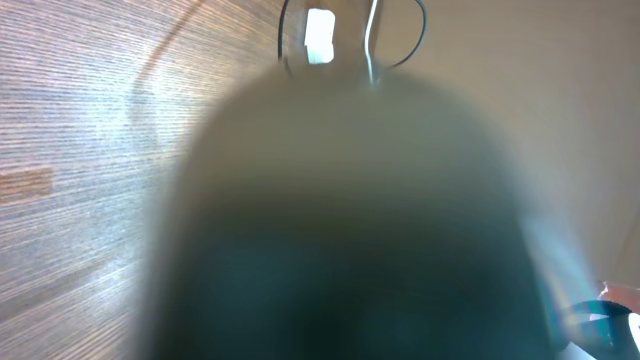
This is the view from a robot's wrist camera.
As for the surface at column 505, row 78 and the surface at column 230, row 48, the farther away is the surface at column 505, row 78.
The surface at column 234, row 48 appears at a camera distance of 32.6 cm.
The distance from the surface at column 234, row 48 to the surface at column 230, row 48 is 0.7 cm.
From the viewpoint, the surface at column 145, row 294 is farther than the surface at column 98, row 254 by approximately 5.2 cm.
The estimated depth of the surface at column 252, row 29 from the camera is 34.5 cm.
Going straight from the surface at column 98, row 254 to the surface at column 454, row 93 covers 75.5 cm.
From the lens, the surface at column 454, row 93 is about 76.1 cm away.
